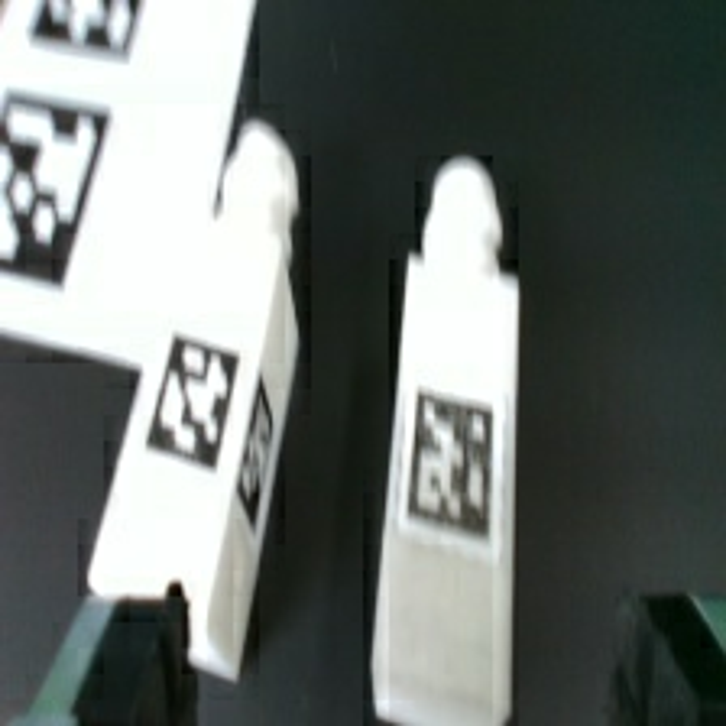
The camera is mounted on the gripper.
depth of the point at (53, 247):
0.183 meters
depth of the point at (536, 102):
0.193 meters
depth to the point at (189, 416):
0.132 meters
